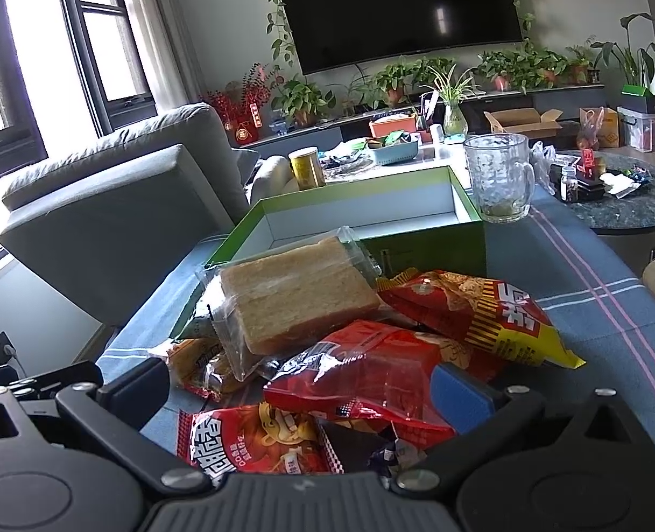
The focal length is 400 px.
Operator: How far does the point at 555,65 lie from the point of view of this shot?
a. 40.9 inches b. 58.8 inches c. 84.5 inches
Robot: c
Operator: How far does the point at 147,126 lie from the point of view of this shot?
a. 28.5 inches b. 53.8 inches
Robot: a
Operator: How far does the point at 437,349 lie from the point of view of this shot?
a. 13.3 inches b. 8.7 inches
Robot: b
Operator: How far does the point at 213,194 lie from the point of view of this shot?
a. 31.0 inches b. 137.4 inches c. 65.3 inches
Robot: a
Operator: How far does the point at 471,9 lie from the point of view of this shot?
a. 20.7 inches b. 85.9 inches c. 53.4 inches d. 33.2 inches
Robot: b
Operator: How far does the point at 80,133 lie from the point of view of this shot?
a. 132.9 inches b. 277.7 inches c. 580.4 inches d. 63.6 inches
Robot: d
